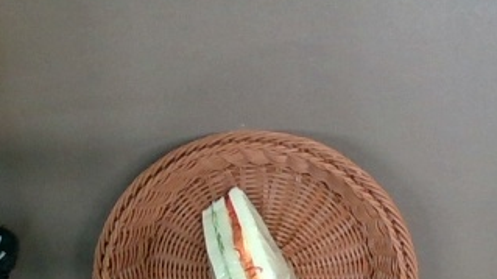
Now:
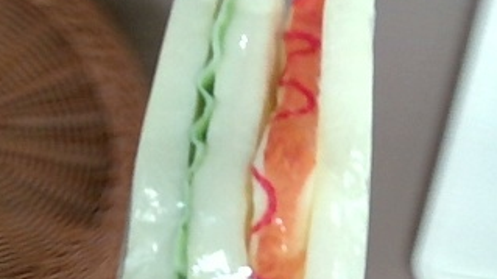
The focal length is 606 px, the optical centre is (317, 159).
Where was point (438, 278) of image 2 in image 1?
out of view
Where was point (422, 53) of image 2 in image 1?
out of view
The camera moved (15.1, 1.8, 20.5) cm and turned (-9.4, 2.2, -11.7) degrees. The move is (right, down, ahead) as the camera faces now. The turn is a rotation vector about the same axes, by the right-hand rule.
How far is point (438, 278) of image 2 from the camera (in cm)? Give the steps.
In image 1: out of view, so can't triangulate
Depth ~ 43.9 cm
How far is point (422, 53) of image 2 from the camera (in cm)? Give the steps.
In image 1: out of view, so can't triangulate
Depth ~ 38.6 cm
